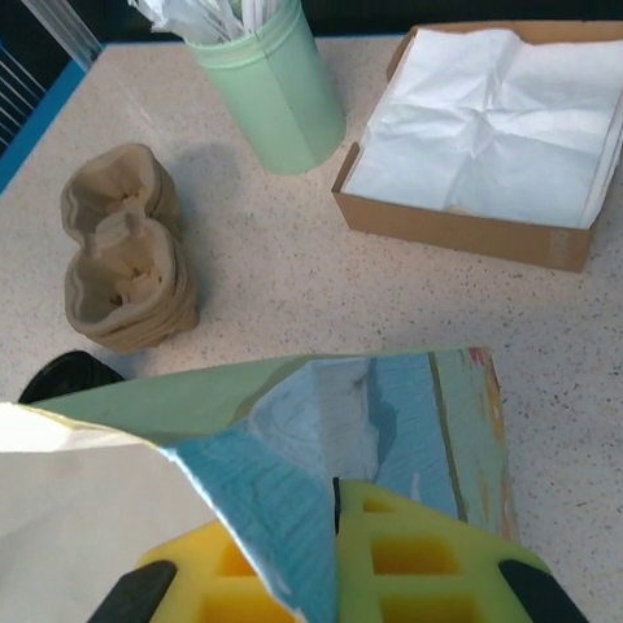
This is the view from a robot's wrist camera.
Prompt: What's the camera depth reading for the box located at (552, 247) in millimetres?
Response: 376 mm

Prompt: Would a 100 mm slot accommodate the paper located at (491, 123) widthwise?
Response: nope

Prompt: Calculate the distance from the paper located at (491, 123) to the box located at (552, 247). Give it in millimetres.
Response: 127 mm

